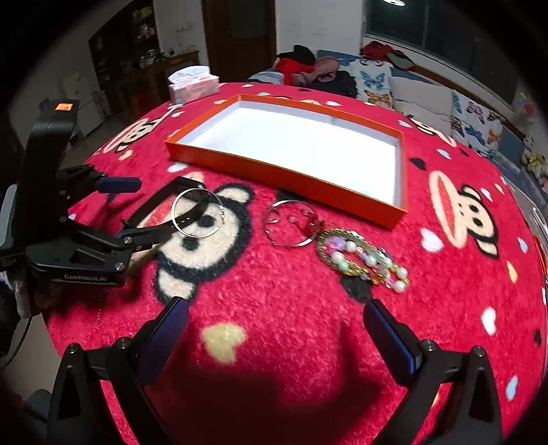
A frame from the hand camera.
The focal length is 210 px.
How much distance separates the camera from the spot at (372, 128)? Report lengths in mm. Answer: 279
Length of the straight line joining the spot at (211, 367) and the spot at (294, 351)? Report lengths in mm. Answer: 59
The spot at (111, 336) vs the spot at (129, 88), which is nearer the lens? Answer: spot at (111, 336)
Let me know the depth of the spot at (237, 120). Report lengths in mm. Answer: 322
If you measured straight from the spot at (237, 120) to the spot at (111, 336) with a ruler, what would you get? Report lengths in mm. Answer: 357
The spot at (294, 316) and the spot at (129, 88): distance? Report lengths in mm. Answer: 2977
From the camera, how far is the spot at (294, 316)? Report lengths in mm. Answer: 144
